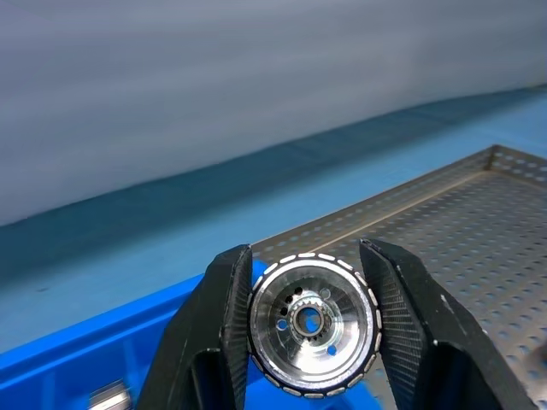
<question>Next, the distance between the surface at (438,259) and the surface at (85,348). (Unit: m)</question>
<answer>0.325 m</answer>
<question>How much farther off is the surface at (85,348) than the surface at (361,279) in m?</question>
<answer>0.129 m</answer>
<question>Estimate depth: the surface at (438,259). (Unit: m)</question>
<answer>0.349 m</answer>
<question>Which is more close to camera, the surface at (381,235) or the surface at (499,370)?</question>
<answer>the surface at (499,370)</answer>
<question>does the surface at (320,380) exceed 0.1 m in distance from the camera
Reply YES or NO.</question>
<answer>NO</answer>
